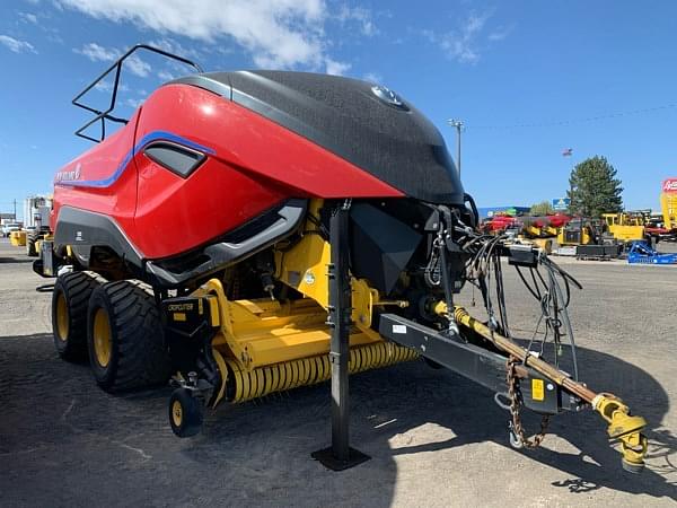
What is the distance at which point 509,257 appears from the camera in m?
3.28

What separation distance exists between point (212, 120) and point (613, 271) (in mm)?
15815

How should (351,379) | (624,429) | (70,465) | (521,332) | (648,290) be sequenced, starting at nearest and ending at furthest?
(624,429) → (70,465) → (351,379) → (521,332) → (648,290)

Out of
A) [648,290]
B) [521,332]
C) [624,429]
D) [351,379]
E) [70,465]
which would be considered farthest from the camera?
[648,290]

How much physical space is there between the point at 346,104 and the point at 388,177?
576mm

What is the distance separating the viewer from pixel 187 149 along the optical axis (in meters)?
3.76

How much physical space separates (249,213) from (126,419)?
5.97ft

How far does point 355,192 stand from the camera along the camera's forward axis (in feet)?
10.8

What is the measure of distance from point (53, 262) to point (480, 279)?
17.6ft

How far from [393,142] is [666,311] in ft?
23.9

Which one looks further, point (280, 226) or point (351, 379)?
point (351, 379)

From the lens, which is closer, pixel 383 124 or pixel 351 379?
pixel 383 124

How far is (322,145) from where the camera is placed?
3.33 metres

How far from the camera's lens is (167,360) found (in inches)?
173

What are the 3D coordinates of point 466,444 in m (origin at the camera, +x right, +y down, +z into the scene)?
(0.83, 1.23, 3.54)

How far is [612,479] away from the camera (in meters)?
3.03

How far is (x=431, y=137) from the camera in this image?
3.78 m

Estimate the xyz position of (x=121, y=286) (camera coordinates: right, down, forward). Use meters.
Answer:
(-1.77, 0.26, 4.49)

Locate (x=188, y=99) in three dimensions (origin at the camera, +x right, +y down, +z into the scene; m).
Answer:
(-1.03, -1.07, 3.80)

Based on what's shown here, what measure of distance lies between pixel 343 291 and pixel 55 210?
4529 millimetres

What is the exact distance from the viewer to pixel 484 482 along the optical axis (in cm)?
302

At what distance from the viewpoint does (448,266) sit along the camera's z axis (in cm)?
337

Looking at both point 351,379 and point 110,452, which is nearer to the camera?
point 110,452
